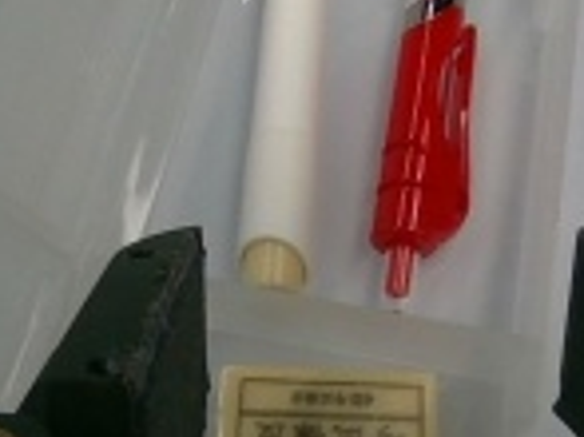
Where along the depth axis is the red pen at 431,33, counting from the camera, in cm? approx. 16.2 cm
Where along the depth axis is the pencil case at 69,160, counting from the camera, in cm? approx. 16.8 cm
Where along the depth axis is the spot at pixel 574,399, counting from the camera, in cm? approx. 9.8 cm
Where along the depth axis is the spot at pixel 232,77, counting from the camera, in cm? approx. 17.4 cm
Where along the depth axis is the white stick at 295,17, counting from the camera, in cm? approx. 16.8 cm
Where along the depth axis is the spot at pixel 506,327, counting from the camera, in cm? approx. 14.8 cm
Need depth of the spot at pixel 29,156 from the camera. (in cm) approx. 17.0 cm
